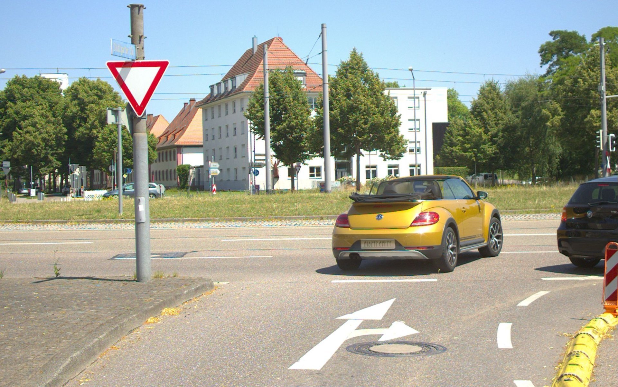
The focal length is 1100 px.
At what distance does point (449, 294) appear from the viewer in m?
13.5

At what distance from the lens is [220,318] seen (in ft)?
38.3

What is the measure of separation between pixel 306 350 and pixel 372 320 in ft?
6.62

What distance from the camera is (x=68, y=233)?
27363mm

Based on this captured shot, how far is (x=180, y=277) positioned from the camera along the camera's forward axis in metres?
15.1

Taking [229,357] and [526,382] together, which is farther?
[229,357]

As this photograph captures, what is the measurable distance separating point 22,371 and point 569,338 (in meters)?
4.86

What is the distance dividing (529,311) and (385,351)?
3.09 meters

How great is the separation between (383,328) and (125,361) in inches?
111

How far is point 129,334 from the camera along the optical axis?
10239 mm

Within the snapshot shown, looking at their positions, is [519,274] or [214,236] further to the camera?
[214,236]

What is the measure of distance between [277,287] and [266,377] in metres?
6.50

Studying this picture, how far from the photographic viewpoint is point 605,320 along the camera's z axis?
34.8 ft

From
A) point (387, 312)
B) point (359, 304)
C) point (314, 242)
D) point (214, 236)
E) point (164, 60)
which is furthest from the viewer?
point (214, 236)

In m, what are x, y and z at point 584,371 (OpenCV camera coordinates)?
(1.97, 1.28, 7.83)

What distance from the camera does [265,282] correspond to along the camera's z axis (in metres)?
15.8

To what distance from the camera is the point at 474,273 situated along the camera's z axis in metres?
16.0

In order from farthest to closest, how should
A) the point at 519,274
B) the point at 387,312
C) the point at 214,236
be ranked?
the point at 214,236 > the point at 519,274 > the point at 387,312

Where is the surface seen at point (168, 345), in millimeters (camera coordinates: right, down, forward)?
(-1235, 1380, 9832)

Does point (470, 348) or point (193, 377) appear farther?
point (470, 348)

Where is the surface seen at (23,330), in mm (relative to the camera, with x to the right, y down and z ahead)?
(-2567, 1268, 9998)

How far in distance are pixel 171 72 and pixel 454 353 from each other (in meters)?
6.84

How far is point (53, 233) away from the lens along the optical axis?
27417mm
